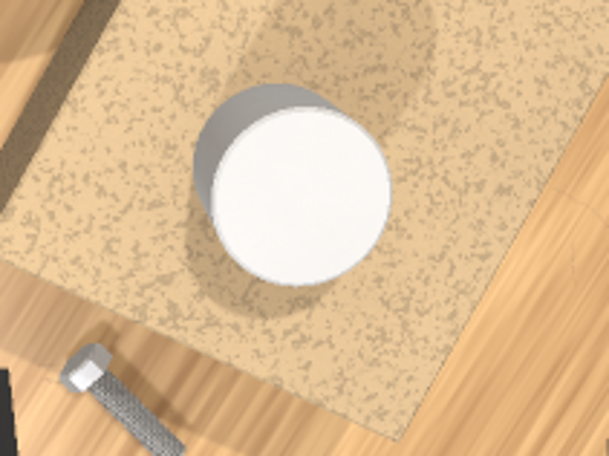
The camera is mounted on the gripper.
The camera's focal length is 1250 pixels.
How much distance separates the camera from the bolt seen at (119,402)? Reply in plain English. The camera is 34.2 cm from the bolt seen at (119,402).
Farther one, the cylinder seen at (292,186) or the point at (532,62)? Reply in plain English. Farther: the point at (532,62)
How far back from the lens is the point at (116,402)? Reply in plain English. I'd say 34.1 cm.
